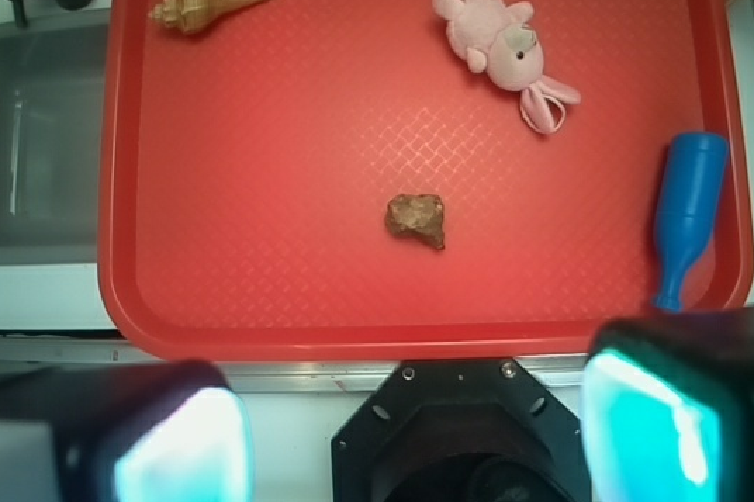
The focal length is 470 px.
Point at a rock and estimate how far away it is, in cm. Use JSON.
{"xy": [417, 220], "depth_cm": 28.5}
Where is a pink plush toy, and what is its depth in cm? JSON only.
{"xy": [500, 47], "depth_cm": 28.4}
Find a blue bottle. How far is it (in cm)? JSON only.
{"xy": [688, 215], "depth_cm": 27.6}
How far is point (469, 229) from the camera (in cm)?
30.1
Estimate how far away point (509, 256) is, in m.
0.300
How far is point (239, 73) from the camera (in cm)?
30.7
